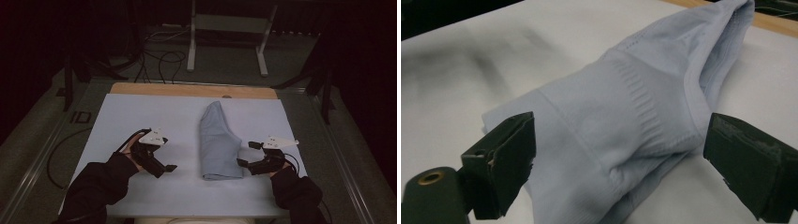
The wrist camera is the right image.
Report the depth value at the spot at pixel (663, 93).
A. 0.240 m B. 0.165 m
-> B. 0.165 m
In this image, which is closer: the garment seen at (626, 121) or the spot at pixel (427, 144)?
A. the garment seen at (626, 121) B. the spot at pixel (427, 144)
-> A. the garment seen at (626, 121)
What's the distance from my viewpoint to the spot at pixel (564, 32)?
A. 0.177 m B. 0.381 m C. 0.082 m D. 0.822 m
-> B. 0.381 m
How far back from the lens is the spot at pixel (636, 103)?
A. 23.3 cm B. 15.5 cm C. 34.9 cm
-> B. 15.5 cm
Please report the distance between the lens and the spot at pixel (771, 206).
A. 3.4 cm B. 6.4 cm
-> B. 6.4 cm
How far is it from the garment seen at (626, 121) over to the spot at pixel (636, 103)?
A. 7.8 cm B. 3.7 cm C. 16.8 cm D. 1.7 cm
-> D. 1.7 cm
